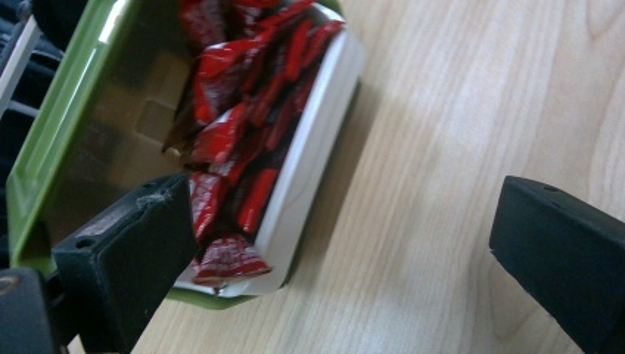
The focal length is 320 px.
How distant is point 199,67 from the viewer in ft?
0.416

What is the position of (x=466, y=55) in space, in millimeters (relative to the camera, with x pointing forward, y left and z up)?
(166, -80, 64)

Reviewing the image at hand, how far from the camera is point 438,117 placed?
166 millimetres

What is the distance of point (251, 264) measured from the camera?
12.4cm

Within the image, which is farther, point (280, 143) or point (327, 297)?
point (327, 297)

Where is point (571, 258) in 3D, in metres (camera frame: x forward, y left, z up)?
(0.067, -0.055, -0.017)

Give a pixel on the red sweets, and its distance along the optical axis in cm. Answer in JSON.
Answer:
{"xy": [243, 139], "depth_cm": 13.1}

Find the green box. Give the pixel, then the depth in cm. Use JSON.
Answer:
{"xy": [67, 126], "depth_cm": 10.8}

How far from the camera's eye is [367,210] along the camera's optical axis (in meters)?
0.177

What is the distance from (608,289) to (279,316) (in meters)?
0.169

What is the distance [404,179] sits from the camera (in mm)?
169

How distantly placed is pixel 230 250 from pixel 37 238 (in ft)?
0.194

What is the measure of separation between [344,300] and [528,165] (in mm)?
109

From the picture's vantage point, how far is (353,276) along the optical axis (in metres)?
0.172

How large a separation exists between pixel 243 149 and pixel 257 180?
0.014 meters

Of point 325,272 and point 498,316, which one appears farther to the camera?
point 325,272

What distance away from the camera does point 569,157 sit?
124 millimetres

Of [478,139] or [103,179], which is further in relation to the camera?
[103,179]

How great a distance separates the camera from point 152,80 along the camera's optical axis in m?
0.214
